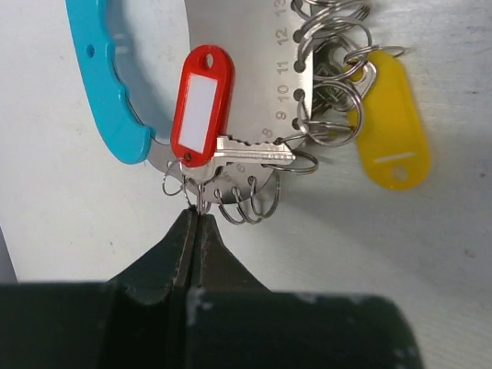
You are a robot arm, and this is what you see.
straight-line distance the red tag near (201, 110) to the small silver key near (230, 151): 2 cm
the red tag near (201, 110) overall length: 5 cm
